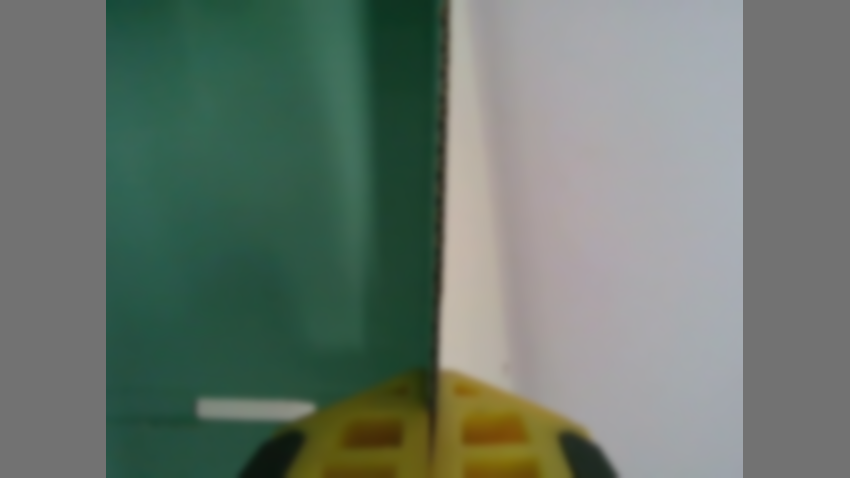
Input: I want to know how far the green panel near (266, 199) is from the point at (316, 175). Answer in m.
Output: 0.015 metres
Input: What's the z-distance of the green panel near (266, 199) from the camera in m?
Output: 0.108 metres
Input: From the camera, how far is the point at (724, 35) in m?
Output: 0.363 metres
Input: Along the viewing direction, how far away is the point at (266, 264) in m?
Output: 0.109 metres
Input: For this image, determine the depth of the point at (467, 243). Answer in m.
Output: 0.385 metres
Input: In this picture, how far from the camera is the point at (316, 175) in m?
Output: 0.108 metres
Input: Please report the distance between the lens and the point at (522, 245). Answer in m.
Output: 0.515 metres
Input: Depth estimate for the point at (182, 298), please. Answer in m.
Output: 0.108 metres
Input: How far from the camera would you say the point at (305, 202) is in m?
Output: 0.109 metres
